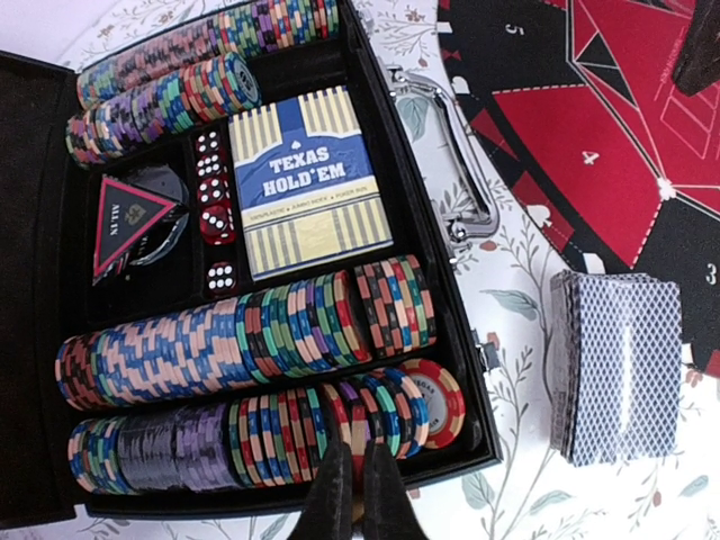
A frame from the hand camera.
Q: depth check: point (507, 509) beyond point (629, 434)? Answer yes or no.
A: yes
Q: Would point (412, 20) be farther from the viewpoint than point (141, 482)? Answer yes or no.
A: yes
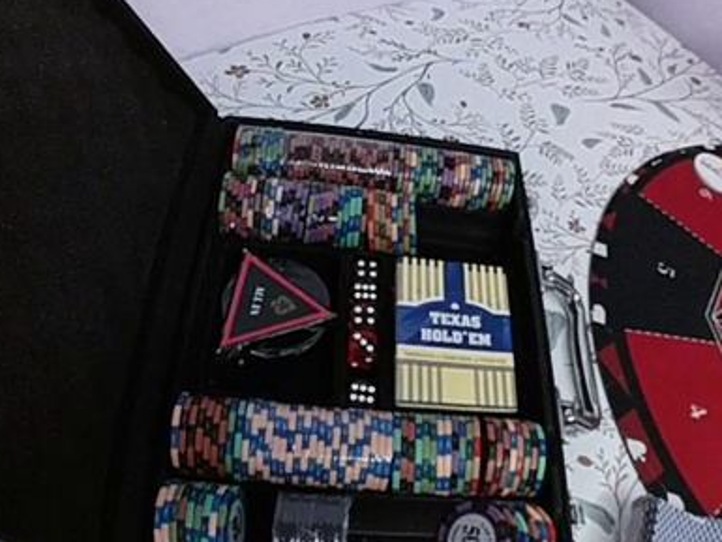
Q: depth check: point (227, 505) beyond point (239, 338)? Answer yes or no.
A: no
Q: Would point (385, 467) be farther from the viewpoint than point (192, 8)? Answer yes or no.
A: no
